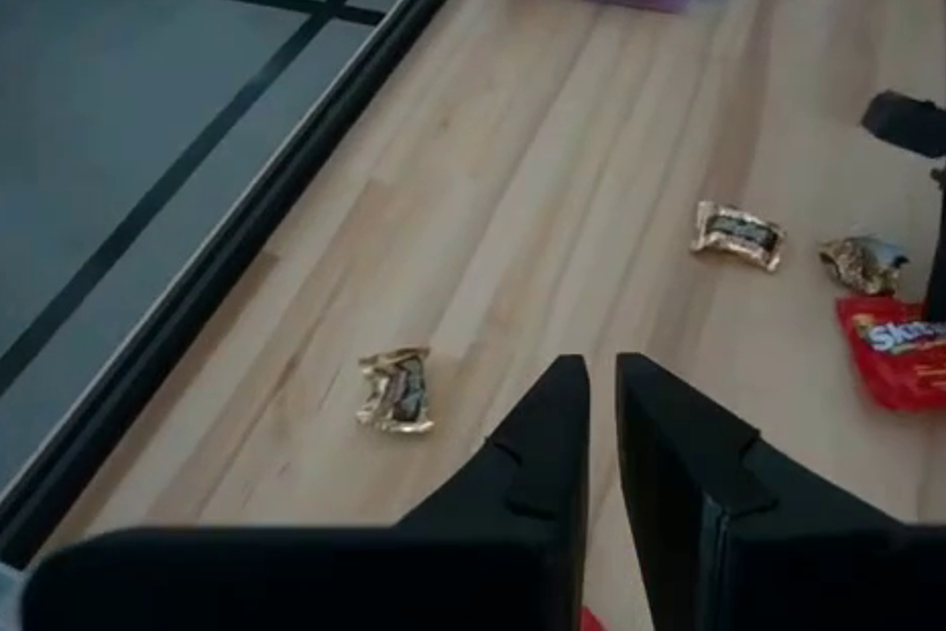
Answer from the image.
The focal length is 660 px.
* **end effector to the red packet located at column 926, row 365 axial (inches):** 7.6
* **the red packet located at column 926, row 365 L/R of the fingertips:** right
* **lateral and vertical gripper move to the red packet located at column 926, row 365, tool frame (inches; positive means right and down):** (7.3, 3.9)
